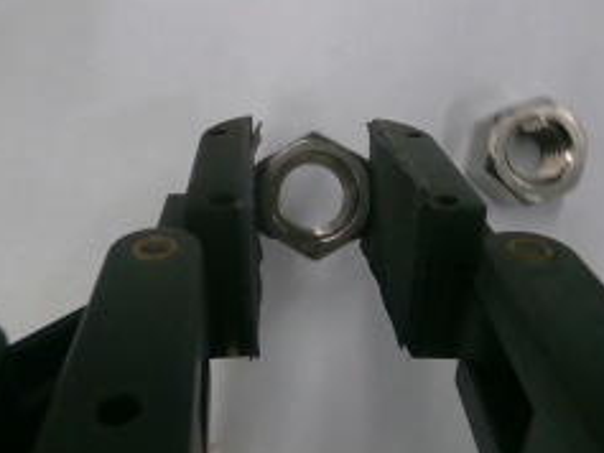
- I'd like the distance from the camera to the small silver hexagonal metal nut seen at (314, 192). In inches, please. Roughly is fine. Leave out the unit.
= 5
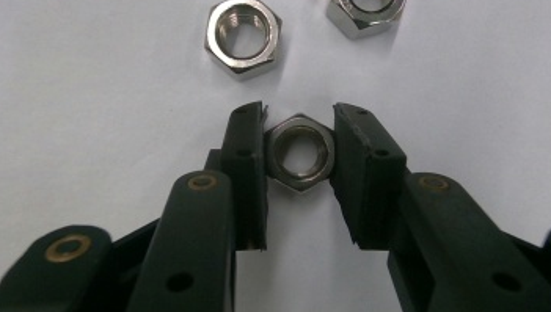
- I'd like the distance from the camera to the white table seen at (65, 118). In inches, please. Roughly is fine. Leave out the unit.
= 4
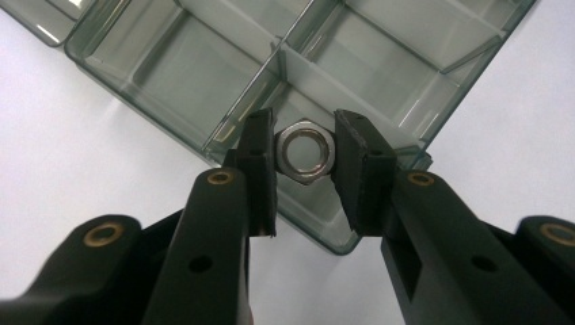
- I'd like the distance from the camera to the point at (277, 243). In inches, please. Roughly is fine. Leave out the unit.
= 6
